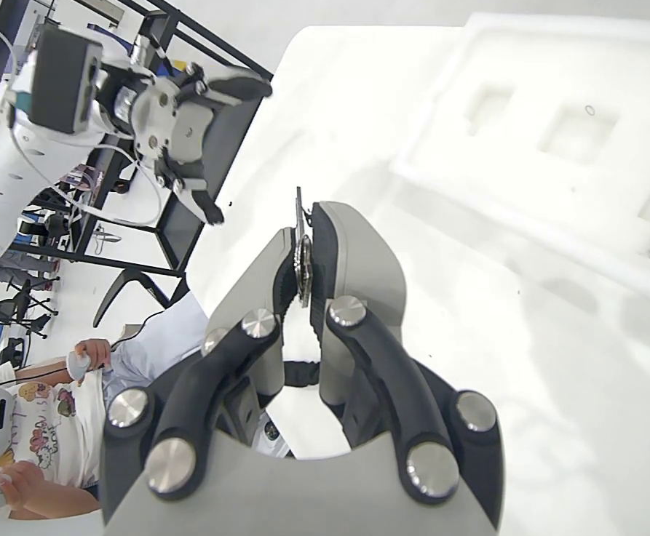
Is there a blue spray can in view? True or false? False
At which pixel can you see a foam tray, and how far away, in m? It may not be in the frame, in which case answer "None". (589, 147), 0.28 metres
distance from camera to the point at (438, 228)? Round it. Approximately 0.40 metres
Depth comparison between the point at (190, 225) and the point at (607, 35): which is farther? The point at (190, 225)
